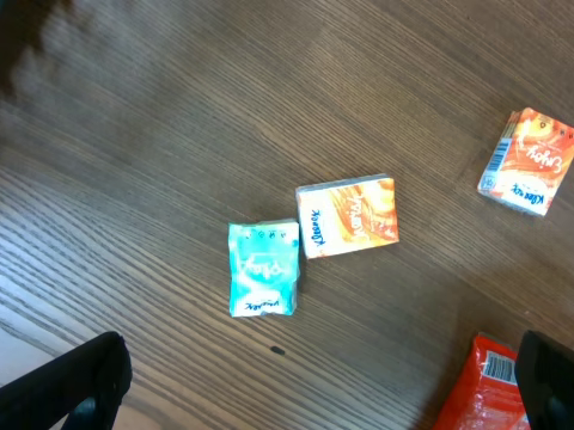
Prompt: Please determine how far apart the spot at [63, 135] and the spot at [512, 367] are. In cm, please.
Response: roughly 40.1 centimeters

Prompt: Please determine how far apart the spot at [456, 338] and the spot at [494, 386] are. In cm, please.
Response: roughly 4.8 centimeters

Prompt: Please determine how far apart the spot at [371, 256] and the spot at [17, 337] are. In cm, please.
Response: roughly 28.5 centimeters

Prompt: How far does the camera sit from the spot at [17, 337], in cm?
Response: The spot at [17, 337] sits about 31.8 centimeters away.

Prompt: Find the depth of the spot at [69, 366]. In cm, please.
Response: 7.9 centimeters.

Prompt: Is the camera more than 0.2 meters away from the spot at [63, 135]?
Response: yes

